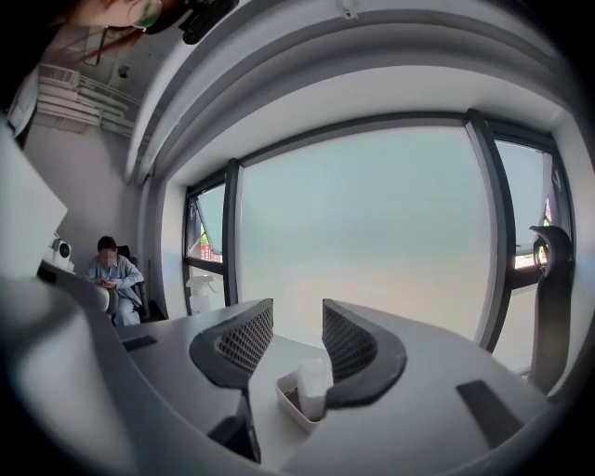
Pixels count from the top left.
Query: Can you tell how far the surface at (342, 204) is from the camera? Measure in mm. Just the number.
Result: 718
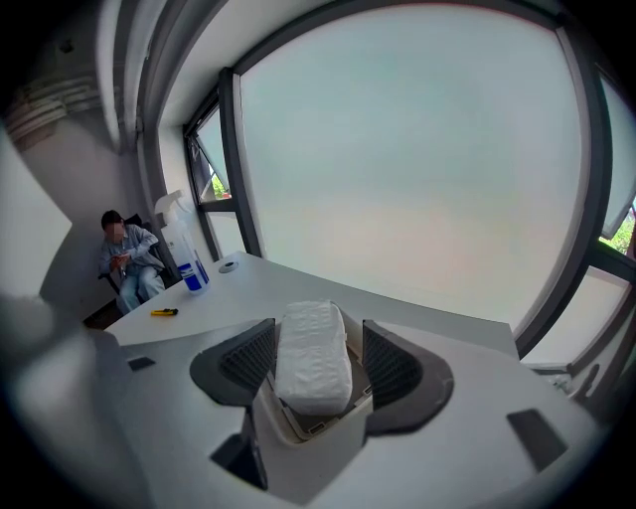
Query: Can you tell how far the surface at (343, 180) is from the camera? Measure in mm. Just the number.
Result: 562
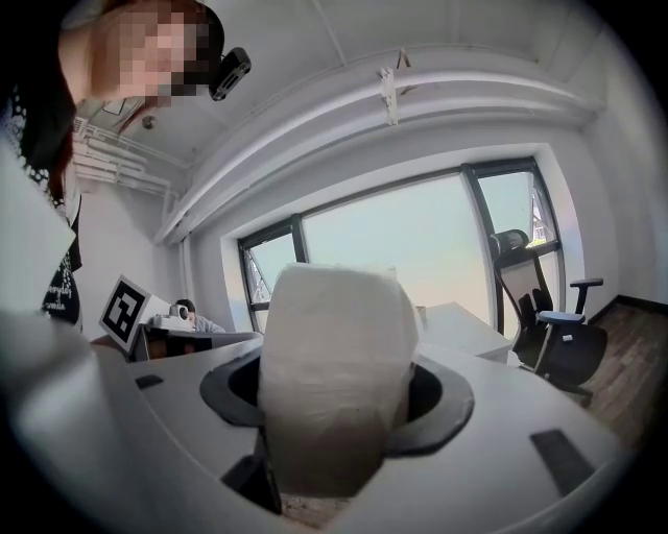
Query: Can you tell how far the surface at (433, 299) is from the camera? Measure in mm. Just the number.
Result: 1226
